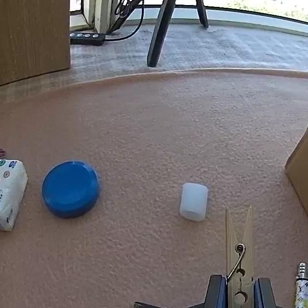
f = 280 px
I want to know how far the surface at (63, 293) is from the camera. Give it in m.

The camera is 0.179m from the surface at (63, 293).

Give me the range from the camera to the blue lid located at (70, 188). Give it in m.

0.224m from the camera.

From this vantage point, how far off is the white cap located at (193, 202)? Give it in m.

Around 0.222m.

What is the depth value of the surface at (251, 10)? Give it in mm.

It's roughly 552mm from the lens.

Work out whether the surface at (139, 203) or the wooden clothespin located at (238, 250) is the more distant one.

The more distant is the surface at (139, 203).

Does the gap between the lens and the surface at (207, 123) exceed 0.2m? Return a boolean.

true

